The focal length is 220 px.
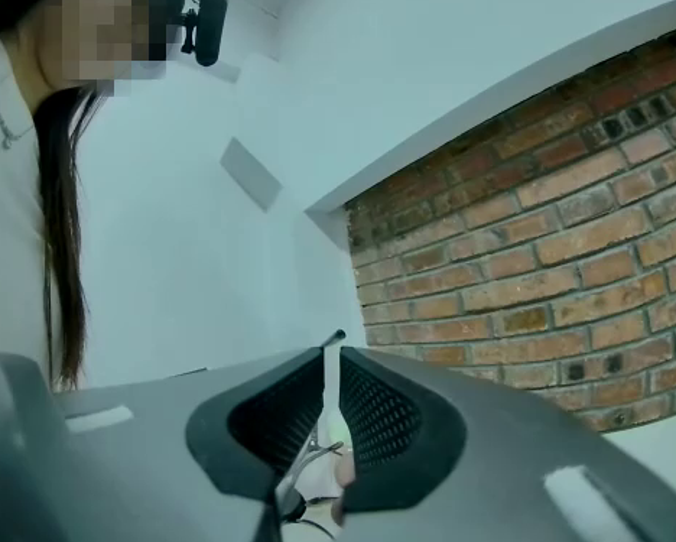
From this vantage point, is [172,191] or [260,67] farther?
[260,67]

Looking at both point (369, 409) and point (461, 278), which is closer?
point (369, 409)

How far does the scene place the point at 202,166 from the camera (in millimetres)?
556

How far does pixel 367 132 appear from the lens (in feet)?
1.427

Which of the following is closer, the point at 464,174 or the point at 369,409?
the point at 369,409

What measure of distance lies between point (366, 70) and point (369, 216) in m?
0.412

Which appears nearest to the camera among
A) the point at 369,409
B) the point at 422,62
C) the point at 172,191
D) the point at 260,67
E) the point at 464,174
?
the point at 369,409

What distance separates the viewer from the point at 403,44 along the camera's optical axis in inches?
13.13

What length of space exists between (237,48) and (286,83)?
0.431 meters

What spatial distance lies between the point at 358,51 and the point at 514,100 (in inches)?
16.85

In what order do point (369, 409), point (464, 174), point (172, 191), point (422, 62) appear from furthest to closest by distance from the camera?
point (172, 191) → point (464, 174) → point (422, 62) → point (369, 409)

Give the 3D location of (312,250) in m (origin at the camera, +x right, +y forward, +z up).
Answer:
(-0.074, 0.633, 0.059)

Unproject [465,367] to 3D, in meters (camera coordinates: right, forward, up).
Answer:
(0.285, 0.440, -0.225)

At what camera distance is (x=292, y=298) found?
0.587 m

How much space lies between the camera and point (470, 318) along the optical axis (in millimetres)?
438

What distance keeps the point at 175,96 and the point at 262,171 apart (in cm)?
49.0

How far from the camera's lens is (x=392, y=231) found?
58.9cm

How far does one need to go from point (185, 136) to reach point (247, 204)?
1.061ft

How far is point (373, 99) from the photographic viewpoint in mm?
411

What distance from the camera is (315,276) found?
2.042 ft

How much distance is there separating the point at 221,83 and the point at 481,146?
975 millimetres

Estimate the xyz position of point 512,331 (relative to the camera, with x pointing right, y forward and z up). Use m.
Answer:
(0.350, 0.373, -0.133)

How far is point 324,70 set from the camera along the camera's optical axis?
1.720 feet
